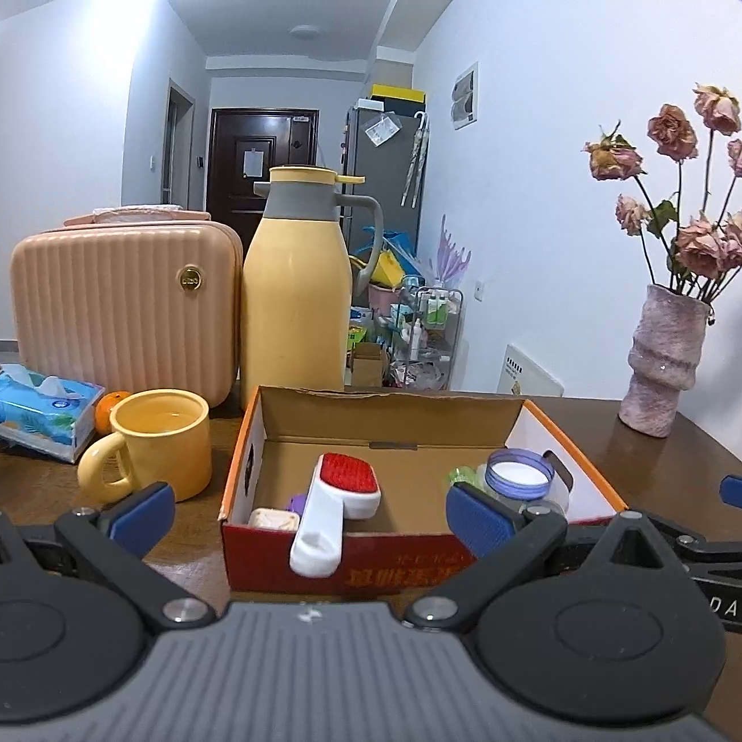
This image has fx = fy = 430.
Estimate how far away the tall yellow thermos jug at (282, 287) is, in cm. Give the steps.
Actual size: about 13.4 cm
Endpoints: (242, 282), (352, 297)
Apparent size = sqrt((352 - 242)^2 + (297 - 282)^2) = 111 px
Depth = focal length * actual size / apparent size = 430 * 13.4 / 111 = 51.9 cm
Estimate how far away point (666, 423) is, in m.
0.530
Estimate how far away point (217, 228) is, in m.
0.469
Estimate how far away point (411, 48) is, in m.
2.736
